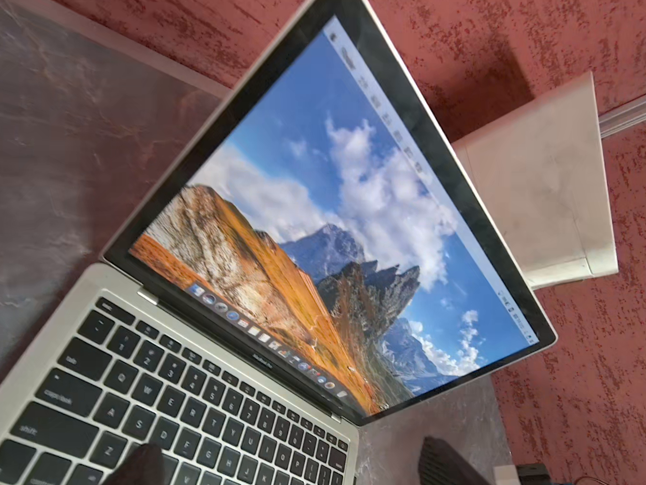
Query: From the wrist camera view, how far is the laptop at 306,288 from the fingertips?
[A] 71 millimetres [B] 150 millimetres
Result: B
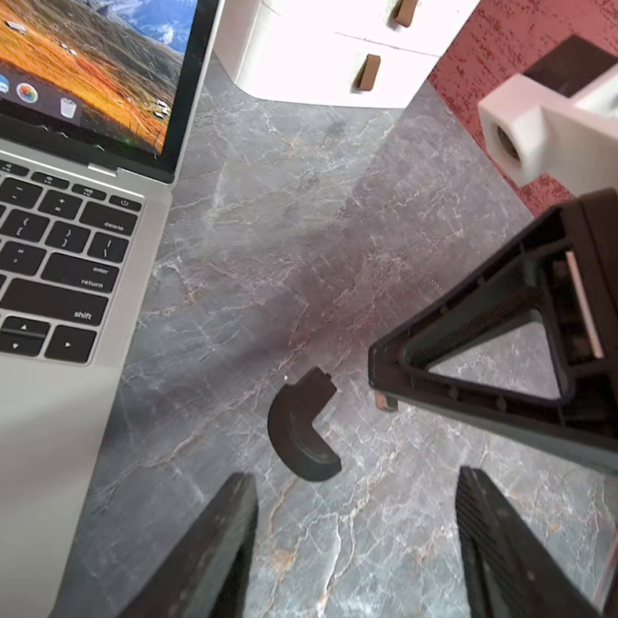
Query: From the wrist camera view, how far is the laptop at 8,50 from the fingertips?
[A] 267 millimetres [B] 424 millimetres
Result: A
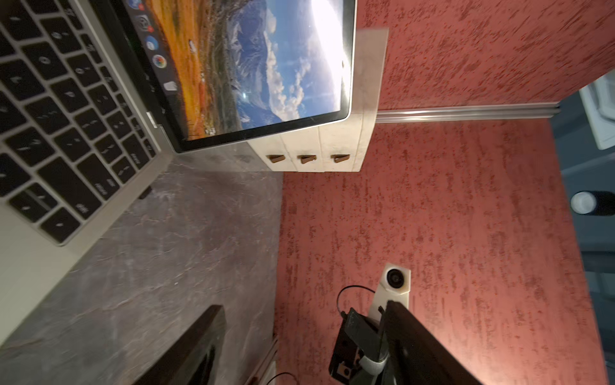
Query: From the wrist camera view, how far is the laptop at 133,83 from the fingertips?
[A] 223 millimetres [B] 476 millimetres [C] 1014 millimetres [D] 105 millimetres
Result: A
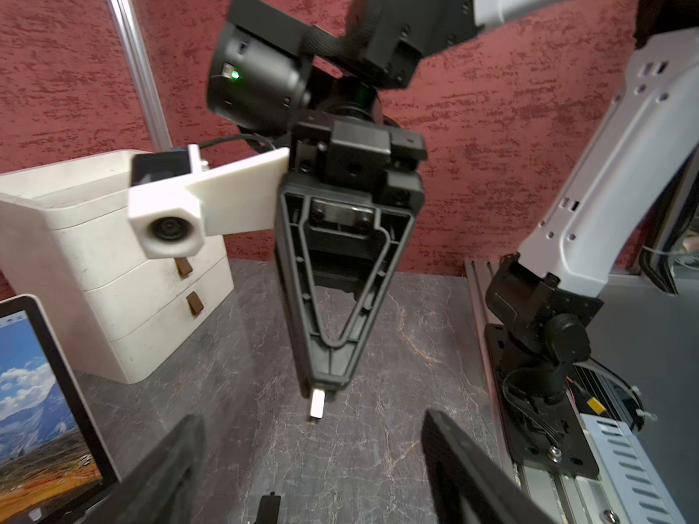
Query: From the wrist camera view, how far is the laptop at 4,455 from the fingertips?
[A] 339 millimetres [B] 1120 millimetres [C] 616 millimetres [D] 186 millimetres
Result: A
